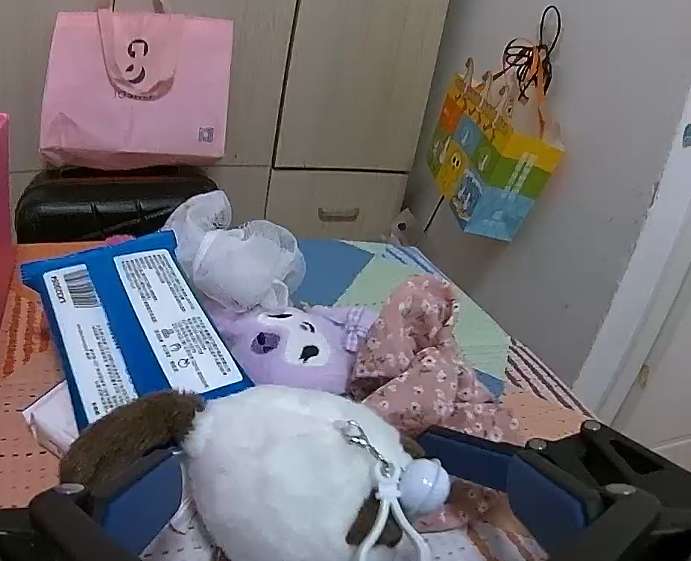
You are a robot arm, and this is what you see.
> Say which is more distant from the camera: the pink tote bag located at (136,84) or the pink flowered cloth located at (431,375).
The pink tote bag, I'd say.
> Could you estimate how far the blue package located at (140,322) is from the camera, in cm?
Somewhere near 23.4 centimetres.
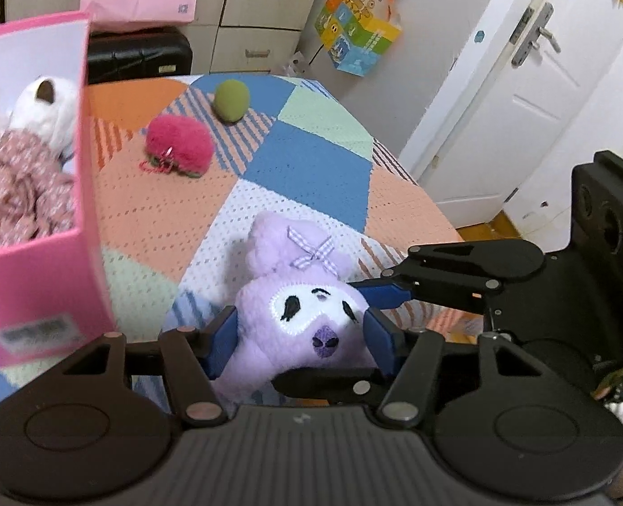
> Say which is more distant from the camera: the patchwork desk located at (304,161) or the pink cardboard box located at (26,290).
The patchwork desk, I'd say.
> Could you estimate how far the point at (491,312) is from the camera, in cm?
Somewhere near 14.0 centimetres.
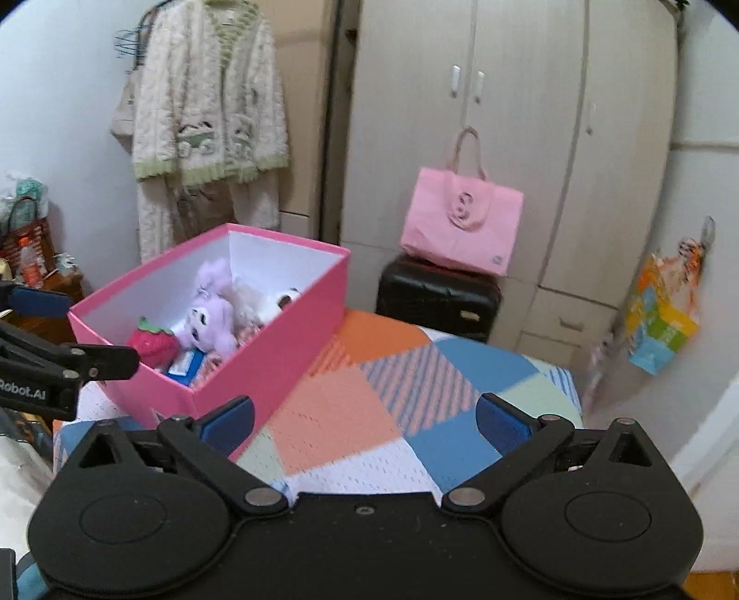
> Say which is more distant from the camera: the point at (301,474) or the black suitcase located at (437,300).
The black suitcase located at (437,300), I'd say.
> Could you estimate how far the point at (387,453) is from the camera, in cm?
Somewhere near 31.1 centimetres.
